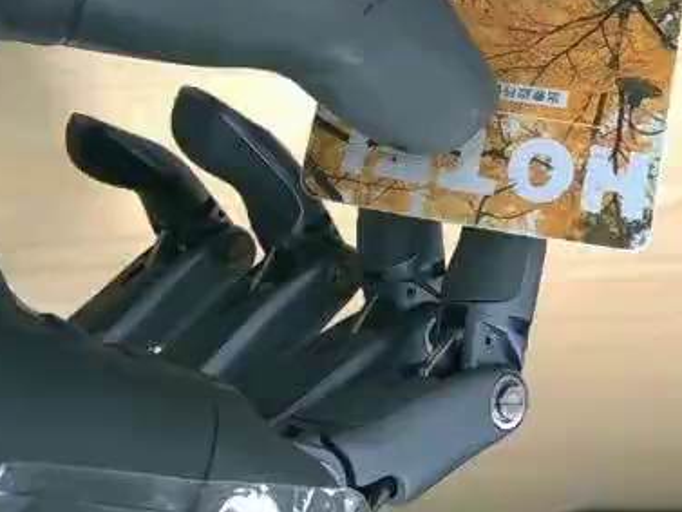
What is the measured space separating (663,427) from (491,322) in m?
0.28

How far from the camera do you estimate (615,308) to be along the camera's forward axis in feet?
1.04

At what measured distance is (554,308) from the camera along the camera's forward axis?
315 mm

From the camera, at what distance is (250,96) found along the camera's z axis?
25.1cm

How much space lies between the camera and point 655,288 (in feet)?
1.03

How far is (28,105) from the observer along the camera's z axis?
0.834ft

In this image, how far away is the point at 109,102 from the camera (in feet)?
0.83

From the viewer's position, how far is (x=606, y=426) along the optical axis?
36.4 centimetres

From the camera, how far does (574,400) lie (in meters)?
0.35

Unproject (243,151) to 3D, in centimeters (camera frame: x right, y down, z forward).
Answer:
(-1.8, -2.0, 15.2)

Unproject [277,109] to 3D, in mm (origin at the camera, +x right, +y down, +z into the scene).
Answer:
(-19, -47, 254)
